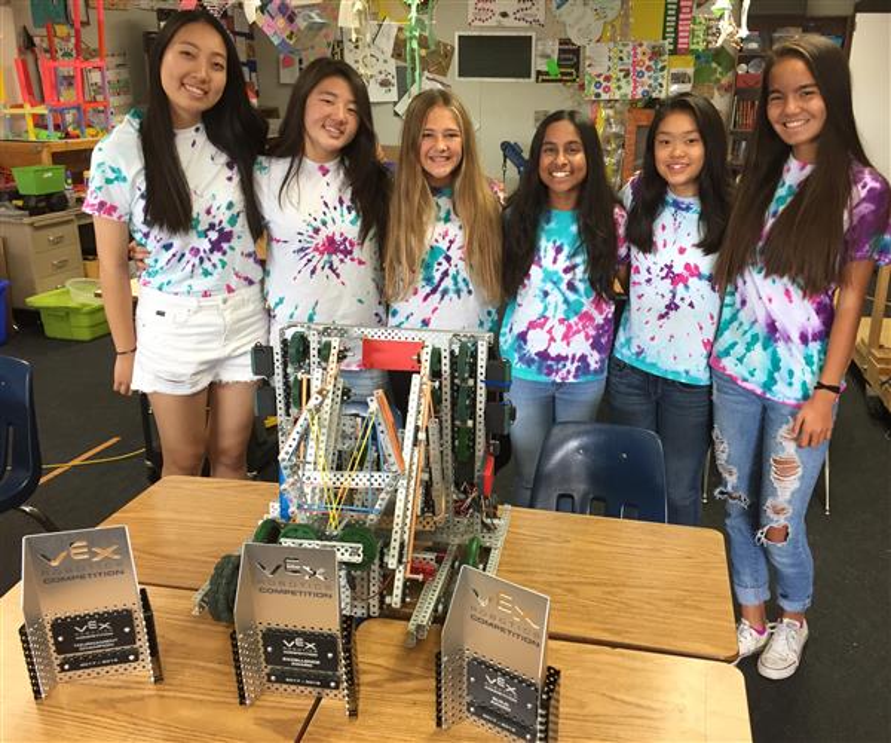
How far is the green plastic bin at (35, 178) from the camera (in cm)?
489.8
